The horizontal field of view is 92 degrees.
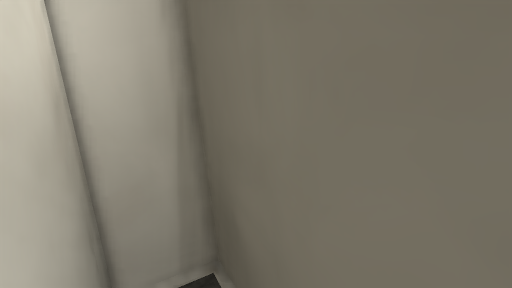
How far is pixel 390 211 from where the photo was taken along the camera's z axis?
23.1 cm

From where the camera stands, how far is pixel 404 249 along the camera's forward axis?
0.225 meters

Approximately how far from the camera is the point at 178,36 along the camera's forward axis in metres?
0.719

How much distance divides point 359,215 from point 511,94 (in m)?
0.164

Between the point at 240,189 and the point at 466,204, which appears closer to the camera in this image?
the point at 466,204

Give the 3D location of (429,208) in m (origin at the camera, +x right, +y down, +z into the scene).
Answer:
(0.138, 0.051, 0.199)

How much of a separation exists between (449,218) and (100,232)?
31.08 inches

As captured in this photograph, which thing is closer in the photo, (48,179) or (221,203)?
(48,179)

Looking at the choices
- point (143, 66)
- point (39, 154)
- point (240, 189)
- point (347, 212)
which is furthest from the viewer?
point (143, 66)

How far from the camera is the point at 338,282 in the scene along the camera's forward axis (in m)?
0.315

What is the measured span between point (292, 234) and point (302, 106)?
20.6cm

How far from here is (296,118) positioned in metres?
0.334

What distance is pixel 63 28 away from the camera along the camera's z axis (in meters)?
0.599

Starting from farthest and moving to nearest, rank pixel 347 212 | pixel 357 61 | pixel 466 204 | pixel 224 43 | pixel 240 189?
1. pixel 240 189
2. pixel 224 43
3. pixel 347 212
4. pixel 357 61
5. pixel 466 204

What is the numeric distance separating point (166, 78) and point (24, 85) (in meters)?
0.385

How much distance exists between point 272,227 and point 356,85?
30.5cm

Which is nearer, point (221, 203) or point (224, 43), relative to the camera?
point (224, 43)

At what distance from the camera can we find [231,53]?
48.1 centimetres

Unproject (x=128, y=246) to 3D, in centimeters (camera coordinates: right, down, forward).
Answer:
(-37.3, 30.0, 73.2)

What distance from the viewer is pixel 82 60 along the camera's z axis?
624 millimetres

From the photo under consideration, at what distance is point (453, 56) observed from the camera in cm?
16.8

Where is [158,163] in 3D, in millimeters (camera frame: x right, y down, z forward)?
(-289, 58, 740)

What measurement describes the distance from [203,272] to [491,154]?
866mm
